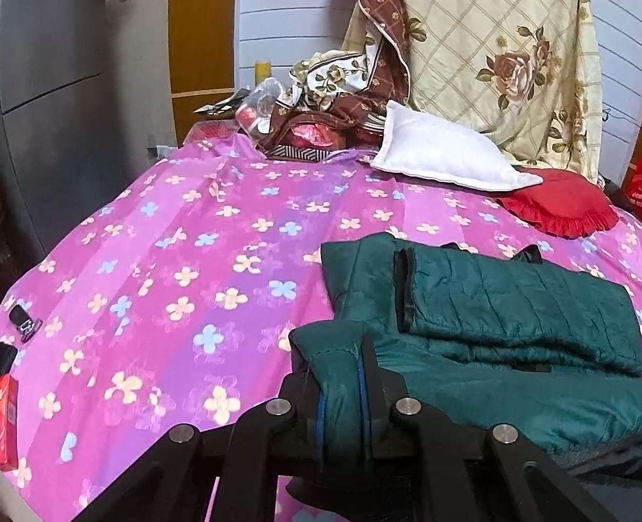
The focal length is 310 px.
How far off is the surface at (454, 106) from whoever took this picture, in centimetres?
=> 90.6
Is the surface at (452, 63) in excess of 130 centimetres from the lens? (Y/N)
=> N.
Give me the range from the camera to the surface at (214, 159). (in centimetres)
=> 77.5
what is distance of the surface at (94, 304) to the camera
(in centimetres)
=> 38.6
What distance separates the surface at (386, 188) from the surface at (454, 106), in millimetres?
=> 525
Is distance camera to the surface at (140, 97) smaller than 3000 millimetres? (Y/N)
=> Y.
